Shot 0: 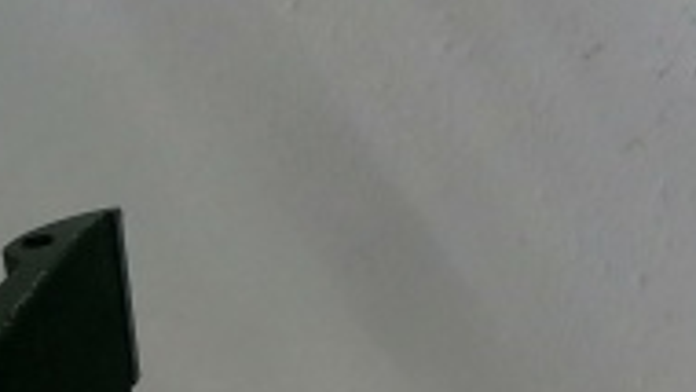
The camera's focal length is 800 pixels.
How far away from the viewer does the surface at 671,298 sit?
21.6cm
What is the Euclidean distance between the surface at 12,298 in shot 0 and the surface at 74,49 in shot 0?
14.0cm
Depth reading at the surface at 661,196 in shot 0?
21.4cm
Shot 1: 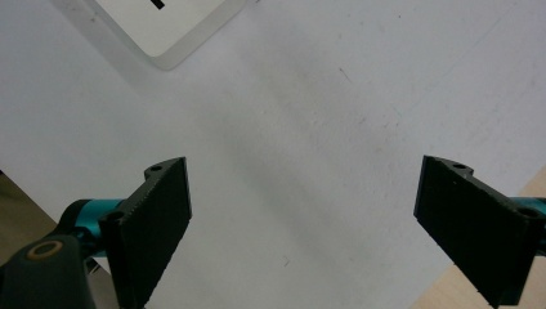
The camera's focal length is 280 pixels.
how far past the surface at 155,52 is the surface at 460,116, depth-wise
5.4cm
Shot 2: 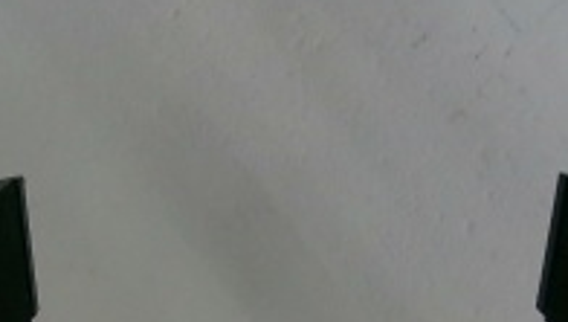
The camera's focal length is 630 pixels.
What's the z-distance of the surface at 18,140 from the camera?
19.1cm
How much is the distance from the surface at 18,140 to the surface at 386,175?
11.9cm
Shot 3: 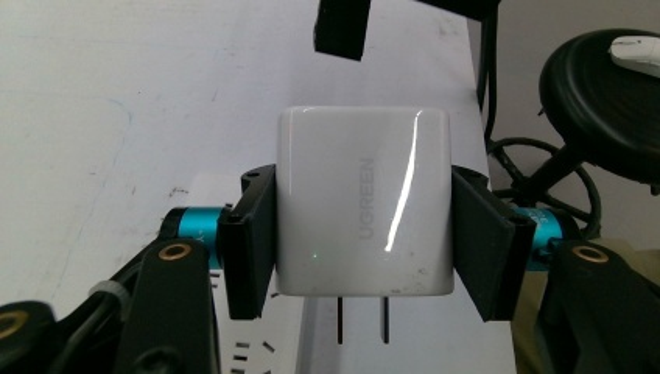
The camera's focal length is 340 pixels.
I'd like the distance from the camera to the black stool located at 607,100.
53.4cm
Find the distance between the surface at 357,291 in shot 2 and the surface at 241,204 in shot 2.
4.8cm
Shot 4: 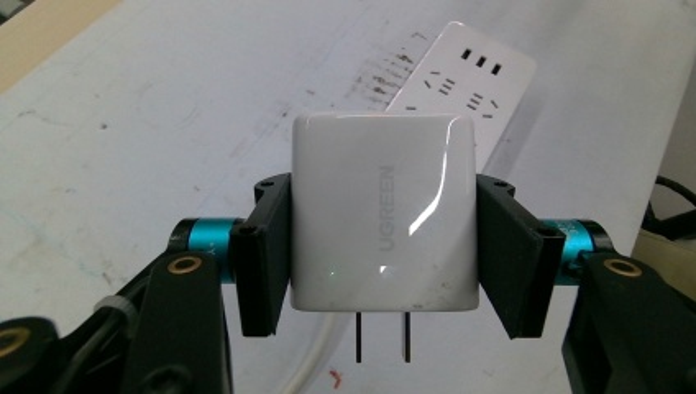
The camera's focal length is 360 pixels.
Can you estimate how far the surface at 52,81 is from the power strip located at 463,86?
35.1cm
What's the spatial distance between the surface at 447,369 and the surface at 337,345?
7.5cm
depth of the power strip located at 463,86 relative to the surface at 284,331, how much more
4.8cm
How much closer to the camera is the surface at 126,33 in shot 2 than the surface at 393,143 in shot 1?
3.3cm
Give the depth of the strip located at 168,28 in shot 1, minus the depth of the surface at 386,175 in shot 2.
-2.8cm
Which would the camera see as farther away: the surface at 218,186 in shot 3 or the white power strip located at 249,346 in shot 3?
the surface at 218,186 in shot 3
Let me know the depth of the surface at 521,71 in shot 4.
29.7cm
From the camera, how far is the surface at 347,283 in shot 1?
22.4cm
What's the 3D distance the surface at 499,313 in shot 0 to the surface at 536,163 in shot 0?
4.2cm
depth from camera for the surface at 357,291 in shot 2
21.0cm
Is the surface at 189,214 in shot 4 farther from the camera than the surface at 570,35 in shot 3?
no
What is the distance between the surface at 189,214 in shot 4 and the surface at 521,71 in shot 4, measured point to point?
29.1cm
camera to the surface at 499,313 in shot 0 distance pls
21.4cm
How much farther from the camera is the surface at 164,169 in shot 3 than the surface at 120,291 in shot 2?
6.9cm
